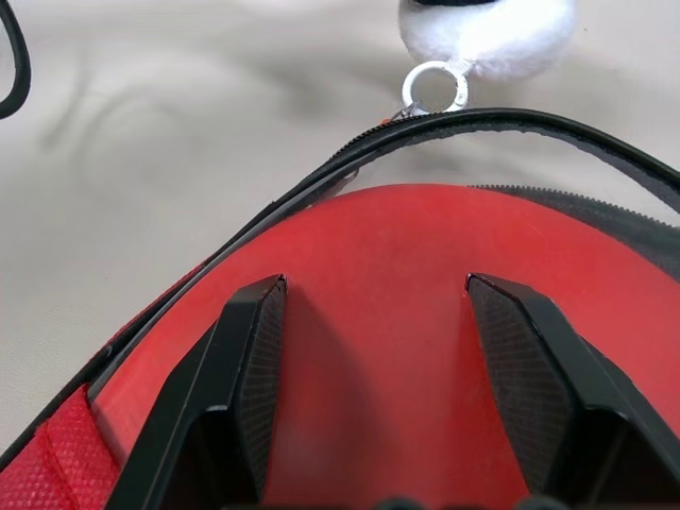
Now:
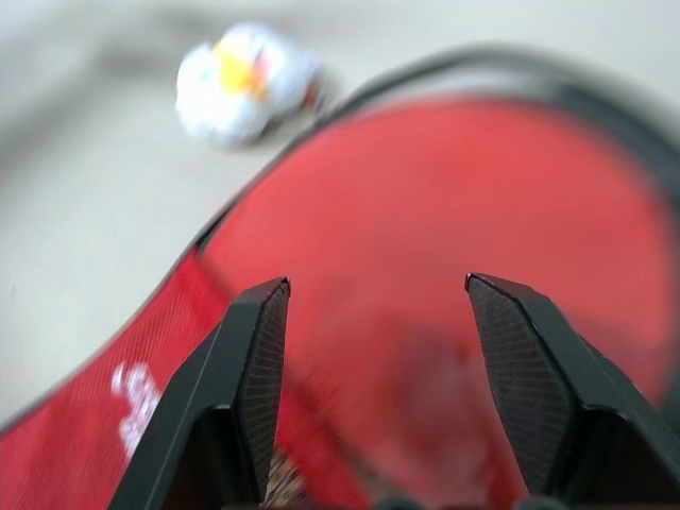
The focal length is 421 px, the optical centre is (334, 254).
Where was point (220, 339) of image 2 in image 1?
on the gripper
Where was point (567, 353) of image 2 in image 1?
on the gripper
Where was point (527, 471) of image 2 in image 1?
on the gripper
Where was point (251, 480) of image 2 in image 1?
on the gripper
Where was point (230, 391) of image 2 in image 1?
on the gripper
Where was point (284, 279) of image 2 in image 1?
on the gripper
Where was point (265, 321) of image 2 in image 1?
on the gripper
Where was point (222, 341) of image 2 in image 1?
on the gripper
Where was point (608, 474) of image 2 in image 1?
on the gripper
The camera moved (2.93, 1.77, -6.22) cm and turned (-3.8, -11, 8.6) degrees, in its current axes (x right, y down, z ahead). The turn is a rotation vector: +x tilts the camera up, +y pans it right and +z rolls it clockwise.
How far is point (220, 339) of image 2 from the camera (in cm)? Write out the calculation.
In image 1: it moves with the camera, so can't triangulate
Depth by eye: about 7.2 cm
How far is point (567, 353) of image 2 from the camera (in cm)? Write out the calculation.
In image 1: it moves with the camera, so can't triangulate
Depth by eye: about 6.7 cm
